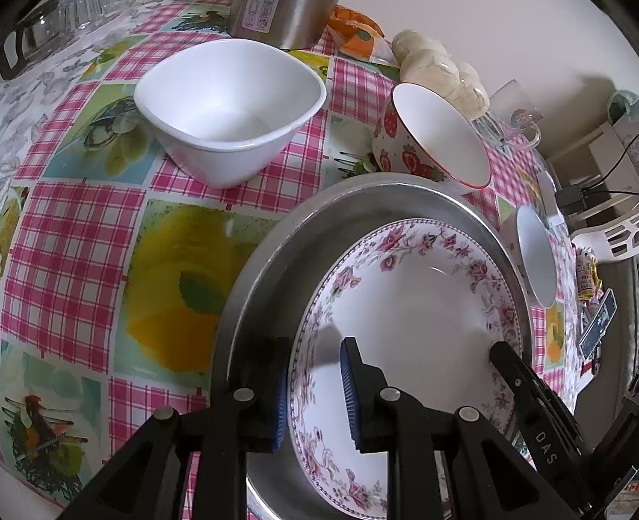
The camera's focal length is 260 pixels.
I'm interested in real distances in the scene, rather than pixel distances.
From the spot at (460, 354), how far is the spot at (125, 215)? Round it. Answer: Roughly 0.25 meters.
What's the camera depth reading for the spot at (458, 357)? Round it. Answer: Roughly 0.16 meters.
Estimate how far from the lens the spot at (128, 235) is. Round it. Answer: Roughly 0.14 meters.
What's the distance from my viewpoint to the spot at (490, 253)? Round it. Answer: Roughly 0.16 meters.
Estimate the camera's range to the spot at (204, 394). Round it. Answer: Roughly 0.13 meters.
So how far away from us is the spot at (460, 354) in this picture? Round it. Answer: Roughly 0.16 meters.
